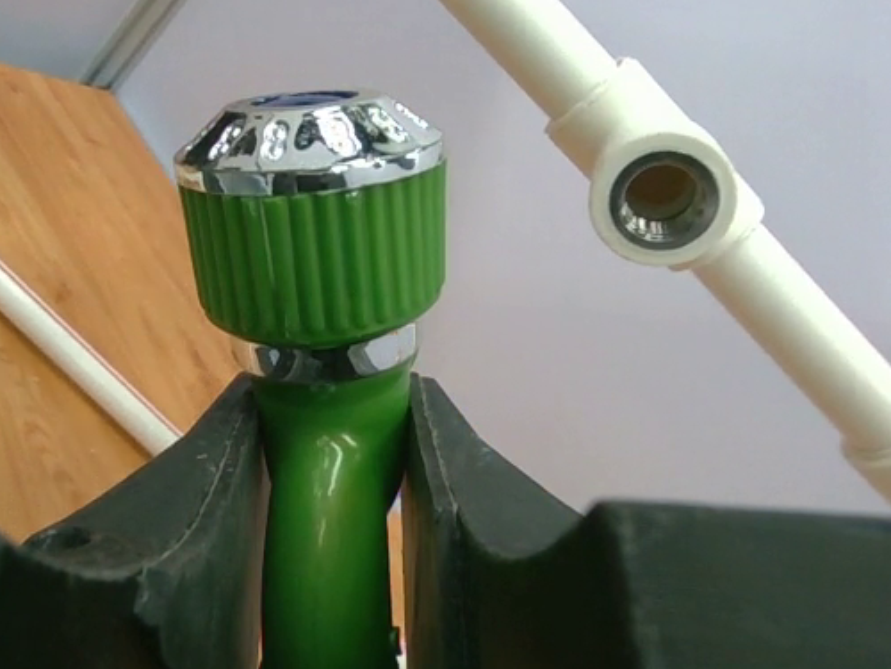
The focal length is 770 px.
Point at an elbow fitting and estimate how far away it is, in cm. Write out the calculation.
Pixel: (672, 207)
Edges: (582, 102), (715, 255)
Span in pixels = √((715 - 582)² + (255 - 102)²) = 203 px
Actual span ≈ 5.9 cm
Depth = focal length · actual span / span in pixels = 770 · 5.9 / 203 = 22.4 cm
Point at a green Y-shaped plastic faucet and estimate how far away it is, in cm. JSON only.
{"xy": [310, 172], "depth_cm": 9.2}
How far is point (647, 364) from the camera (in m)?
0.652
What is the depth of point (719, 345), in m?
0.626
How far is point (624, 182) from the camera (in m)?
0.205
